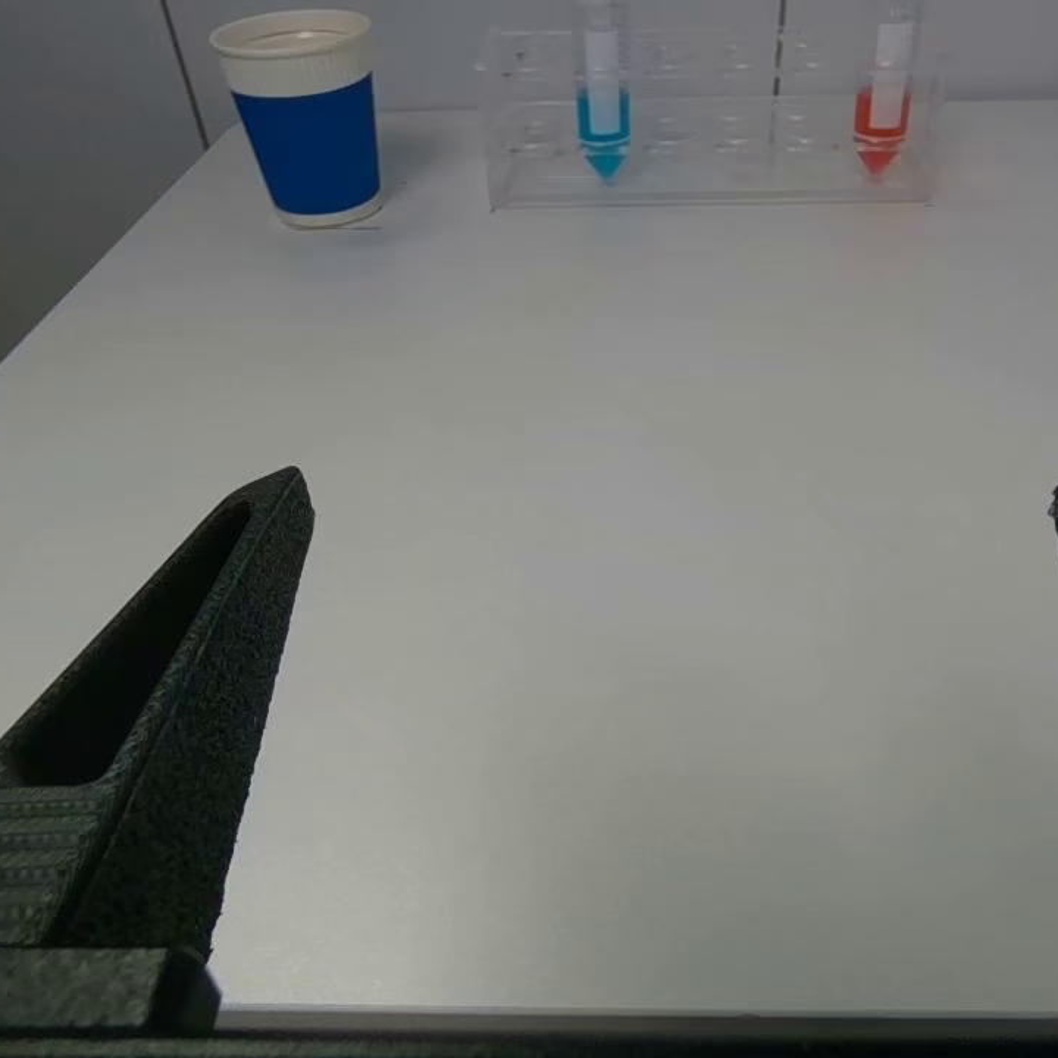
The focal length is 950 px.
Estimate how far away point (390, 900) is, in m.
0.221
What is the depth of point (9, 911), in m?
0.064
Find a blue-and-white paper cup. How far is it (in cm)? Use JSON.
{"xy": [296, 53], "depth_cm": 44.4}
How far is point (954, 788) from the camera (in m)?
0.238
